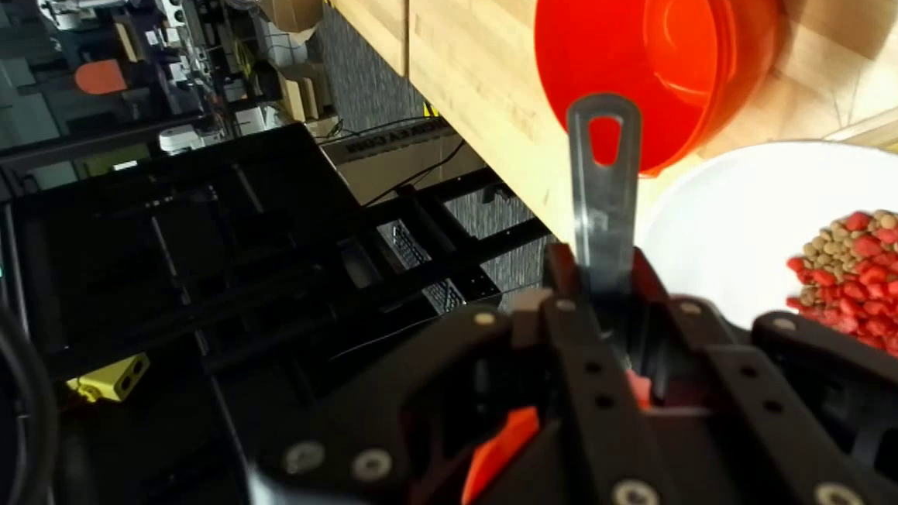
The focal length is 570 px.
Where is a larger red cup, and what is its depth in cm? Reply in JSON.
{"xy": [655, 23], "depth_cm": 37.0}
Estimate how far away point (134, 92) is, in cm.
403.8
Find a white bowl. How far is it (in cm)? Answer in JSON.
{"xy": [748, 205], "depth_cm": 22.3}
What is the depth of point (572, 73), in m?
0.369
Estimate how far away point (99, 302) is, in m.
1.205
